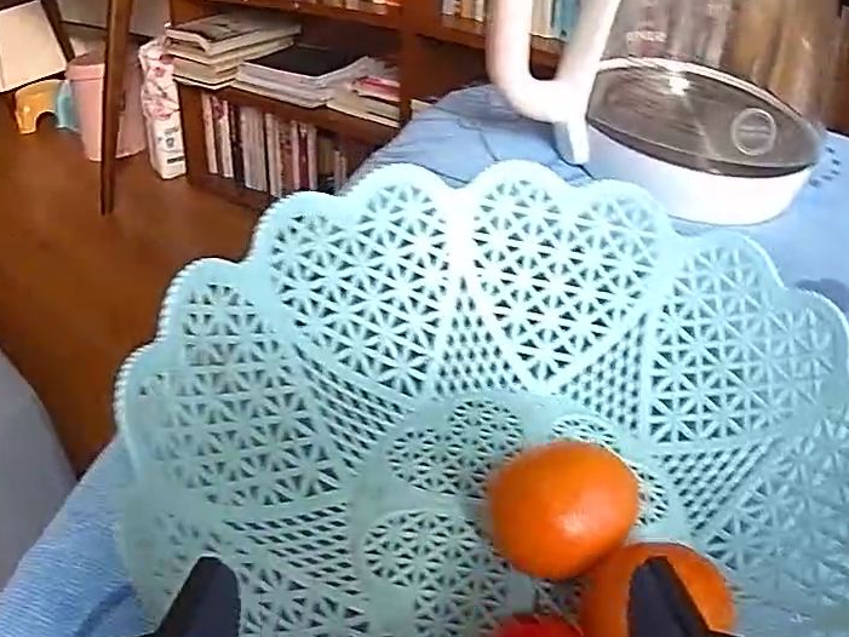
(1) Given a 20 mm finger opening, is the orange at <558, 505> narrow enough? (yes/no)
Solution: No.
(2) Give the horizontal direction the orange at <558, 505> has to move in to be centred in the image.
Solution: Left.
